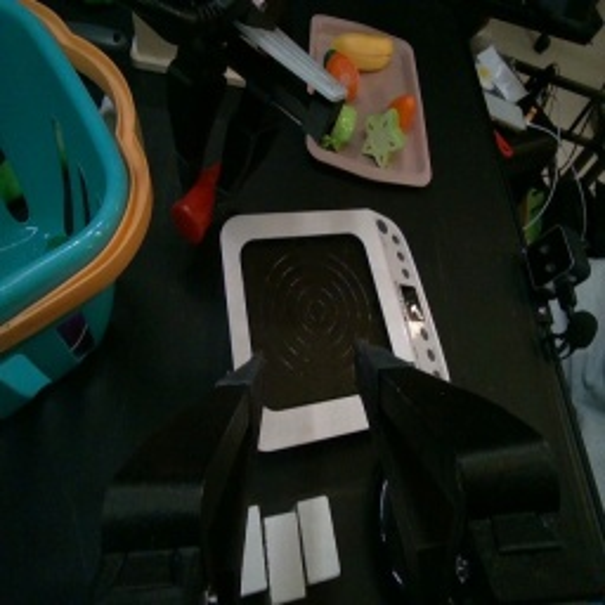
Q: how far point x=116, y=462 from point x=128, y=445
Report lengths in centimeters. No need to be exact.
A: 1 cm or so.
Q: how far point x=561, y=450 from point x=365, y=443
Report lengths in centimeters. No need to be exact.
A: 21 cm or so.
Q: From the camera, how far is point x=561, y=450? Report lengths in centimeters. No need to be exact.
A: Close to 36 cm.
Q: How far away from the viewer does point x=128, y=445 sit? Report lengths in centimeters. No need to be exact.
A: Depth: 28 cm.
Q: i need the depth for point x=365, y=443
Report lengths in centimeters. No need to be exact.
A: 31 cm, roughly.
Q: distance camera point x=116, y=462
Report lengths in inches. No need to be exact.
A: Maybe 11 in.
